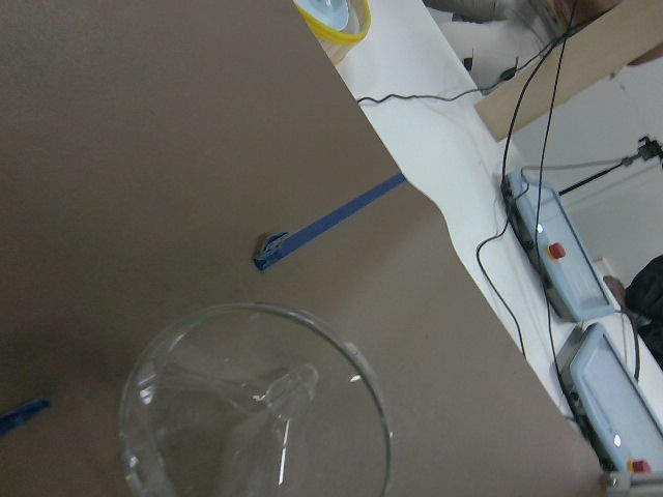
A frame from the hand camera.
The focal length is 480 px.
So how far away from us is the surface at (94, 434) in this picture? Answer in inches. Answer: 8.0 in or so.
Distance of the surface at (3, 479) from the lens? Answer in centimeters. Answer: Roughly 17.7 cm.
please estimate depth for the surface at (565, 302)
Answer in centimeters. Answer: I'd estimate 78.9 cm.
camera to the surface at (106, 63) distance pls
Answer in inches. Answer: That's 11.2 in.
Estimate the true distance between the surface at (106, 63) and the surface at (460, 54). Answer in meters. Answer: It comes to 0.989 m.
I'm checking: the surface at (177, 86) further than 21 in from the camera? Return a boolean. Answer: false
